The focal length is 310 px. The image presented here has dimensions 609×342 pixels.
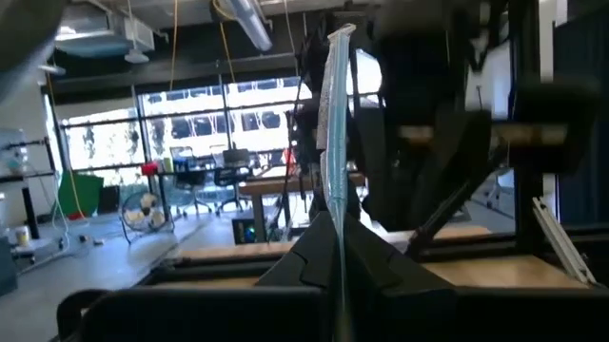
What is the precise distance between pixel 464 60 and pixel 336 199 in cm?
16.2

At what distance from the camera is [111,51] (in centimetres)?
411.3

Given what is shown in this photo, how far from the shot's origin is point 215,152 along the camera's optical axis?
435.6 centimetres

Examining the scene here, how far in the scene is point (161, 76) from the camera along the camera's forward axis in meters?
4.279

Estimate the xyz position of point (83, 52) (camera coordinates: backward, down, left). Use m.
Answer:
(-4.065, -1.622, 2.977)

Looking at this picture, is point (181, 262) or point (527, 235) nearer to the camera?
point (527, 235)

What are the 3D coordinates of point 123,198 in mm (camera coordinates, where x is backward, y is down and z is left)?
(-4282, 336, 2563)

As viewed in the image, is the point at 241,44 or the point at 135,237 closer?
the point at 135,237

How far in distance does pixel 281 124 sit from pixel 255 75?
0.777 metres

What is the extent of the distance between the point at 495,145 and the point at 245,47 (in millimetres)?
4502

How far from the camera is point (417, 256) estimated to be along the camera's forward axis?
0.581m

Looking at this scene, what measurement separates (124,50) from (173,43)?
0.646 meters

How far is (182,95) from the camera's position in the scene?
4.316 meters

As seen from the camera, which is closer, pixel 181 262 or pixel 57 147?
pixel 181 262

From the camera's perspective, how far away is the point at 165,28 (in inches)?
164.62

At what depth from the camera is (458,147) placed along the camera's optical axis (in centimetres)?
18.9

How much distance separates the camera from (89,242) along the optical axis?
12.698 feet
